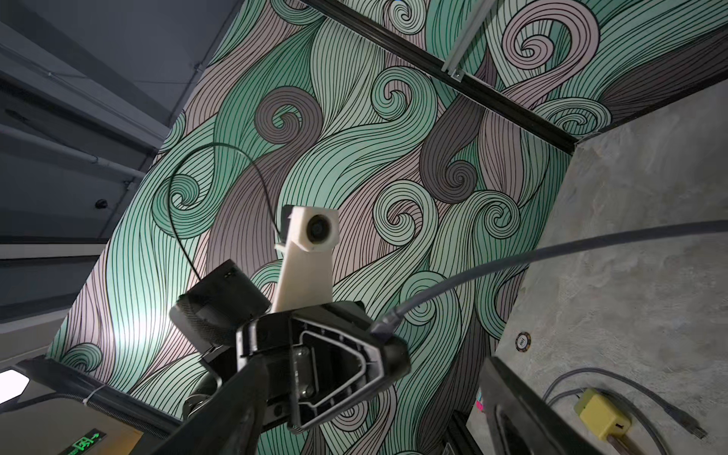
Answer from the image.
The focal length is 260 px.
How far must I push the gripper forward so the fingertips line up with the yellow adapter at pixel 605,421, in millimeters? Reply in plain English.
Only counting the approach direction, the yellow adapter at pixel 605,421 is forward of the fingertip plane by 127 mm.
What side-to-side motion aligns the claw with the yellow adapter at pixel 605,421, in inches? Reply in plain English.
The horizontal offset in the image from the tool tip to the yellow adapter at pixel 605,421 is 11.7 in right.
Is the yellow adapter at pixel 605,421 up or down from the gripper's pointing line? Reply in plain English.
In the gripper's own frame, pointing straight at the yellow adapter at pixel 605,421 requires the gripper to move down.
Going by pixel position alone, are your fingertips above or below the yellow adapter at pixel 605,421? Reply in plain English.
The fingertips appear above the yellow adapter at pixel 605,421 in the image.
